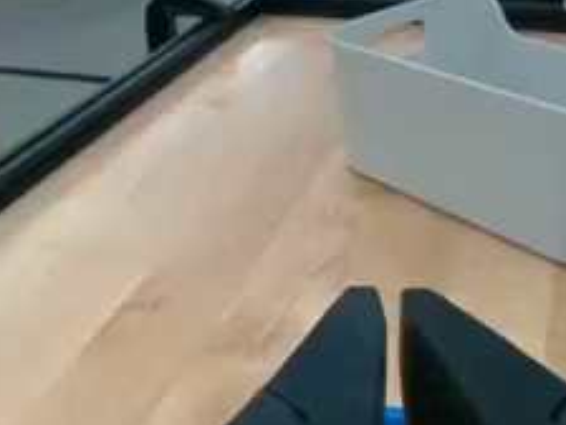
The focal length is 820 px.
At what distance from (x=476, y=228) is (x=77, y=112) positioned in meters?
0.289

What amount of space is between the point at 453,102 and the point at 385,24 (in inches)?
5.07

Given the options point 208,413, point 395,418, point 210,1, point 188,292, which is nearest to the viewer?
point 395,418

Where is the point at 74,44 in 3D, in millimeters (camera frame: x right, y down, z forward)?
(-912, -739, 3586)

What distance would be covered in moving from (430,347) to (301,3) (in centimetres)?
74.1

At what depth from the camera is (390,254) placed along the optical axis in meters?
0.421

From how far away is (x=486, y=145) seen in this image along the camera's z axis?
41.0 cm

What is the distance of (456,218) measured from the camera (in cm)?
45.0

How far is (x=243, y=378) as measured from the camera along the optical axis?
1.139 feet

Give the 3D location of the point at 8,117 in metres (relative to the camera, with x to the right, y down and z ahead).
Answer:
(-0.969, -0.338, 2.914)

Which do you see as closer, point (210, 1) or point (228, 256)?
point (228, 256)

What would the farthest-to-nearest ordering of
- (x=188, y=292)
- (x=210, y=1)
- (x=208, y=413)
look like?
(x=210, y=1), (x=188, y=292), (x=208, y=413)

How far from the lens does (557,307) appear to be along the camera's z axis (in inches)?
14.79

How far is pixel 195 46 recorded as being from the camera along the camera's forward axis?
2.281 feet

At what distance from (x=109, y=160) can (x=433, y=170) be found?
21.1 centimetres

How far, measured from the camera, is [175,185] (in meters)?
0.497

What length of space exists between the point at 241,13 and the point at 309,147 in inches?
11.00

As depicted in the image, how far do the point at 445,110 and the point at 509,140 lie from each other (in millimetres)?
41

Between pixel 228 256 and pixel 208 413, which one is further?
pixel 228 256

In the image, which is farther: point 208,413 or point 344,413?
point 208,413

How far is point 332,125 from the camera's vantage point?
56.7 centimetres

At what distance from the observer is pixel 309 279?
1.329 ft

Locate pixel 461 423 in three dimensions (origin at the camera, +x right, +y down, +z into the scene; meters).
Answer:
(0.017, 0.020, 0.077)
